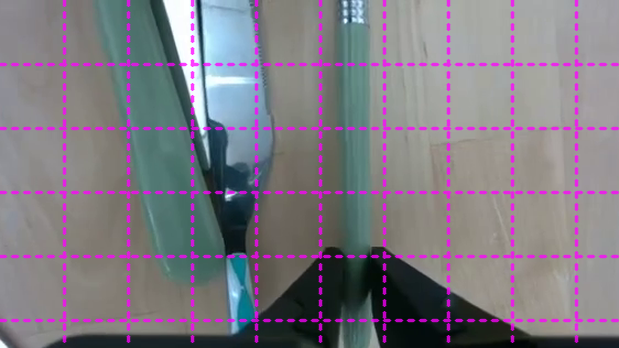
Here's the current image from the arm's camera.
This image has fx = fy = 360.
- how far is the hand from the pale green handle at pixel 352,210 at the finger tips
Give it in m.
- Roughly 0.019 meters.
